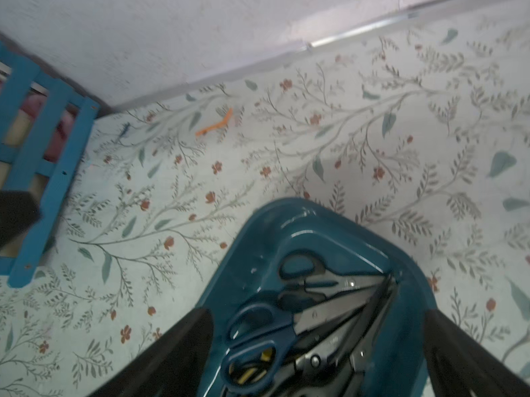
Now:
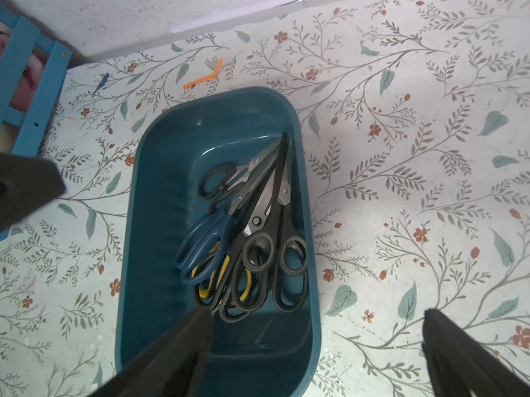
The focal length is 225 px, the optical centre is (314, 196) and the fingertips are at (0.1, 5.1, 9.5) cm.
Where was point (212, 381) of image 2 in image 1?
out of view
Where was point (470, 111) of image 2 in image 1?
[476, 152]
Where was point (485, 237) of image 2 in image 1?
[501, 287]
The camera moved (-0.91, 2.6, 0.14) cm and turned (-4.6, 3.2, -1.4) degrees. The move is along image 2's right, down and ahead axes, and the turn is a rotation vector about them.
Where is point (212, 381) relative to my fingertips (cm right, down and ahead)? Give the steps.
In image 1: out of view, so can't triangulate
Depth ~ 19.9 cm
Right of the camera ~ -9.0 cm
Down from the camera ~ 15.4 cm
From the fingertips = (right, down, depth) - fingertips = (-9.0, 15.4, 19.9) - (0.1, 5.1, 9.5) = (-9.1, 10.3, 10.4) cm
Between the fingers? no
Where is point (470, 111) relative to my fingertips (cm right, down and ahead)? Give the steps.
In image 1: (476, 152)
Lens distortion: small, but non-square pixels can throw off triangulation
Depth ~ 23.8 cm
Right of the camera ~ 16.6 cm
Down from the camera ~ -8.4 cm
From the fingertips = (right, down, depth) - fingertips = (16.6, -8.4, 23.8) - (0.1, 5.1, 9.5) = (16.5, -13.5, 14.3) cm
Between the fingers? no
